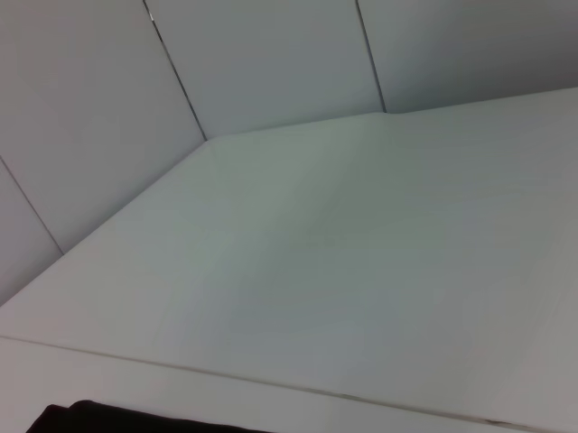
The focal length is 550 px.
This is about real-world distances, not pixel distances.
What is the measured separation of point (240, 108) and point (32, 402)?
2.170 ft

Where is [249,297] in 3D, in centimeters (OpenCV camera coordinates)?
(-4.8, 8.6, 59.0)

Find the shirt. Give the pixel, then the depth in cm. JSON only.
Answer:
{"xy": [109, 419], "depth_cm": 49.5}

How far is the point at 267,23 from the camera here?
3.047 ft

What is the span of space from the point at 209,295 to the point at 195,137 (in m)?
0.58

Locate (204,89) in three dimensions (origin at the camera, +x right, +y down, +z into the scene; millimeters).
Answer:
(-176, -252, 1075)

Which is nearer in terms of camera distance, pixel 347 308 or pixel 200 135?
pixel 347 308

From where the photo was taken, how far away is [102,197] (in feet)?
3.19

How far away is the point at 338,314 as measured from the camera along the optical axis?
514 millimetres

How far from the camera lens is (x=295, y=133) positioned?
1.00 meters

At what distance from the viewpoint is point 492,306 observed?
455 mm

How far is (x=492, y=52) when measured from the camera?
2.614ft

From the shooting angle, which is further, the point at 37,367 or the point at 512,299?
the point at 37,367

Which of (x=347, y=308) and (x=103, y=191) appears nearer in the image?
(x=347, y=308)

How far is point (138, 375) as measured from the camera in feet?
1.78

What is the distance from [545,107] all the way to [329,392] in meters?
0.52

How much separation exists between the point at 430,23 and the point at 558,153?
0.30 m

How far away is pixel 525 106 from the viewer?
2.506 feet
